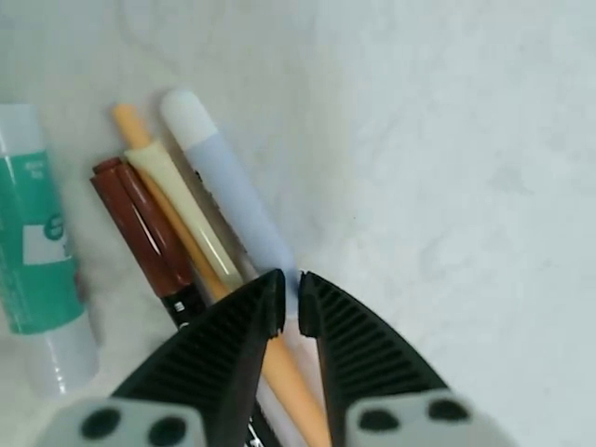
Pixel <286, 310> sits 13.4 centimetres from the camera.
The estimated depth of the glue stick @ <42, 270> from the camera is 11.5 centimetres.
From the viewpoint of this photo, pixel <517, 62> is 11.5 centimetres away.
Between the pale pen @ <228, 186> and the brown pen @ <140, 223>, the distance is 2.7 centimetres.
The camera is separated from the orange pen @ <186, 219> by 12.3 centimetres.
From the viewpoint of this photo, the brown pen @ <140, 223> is 12.0 centimetres away.
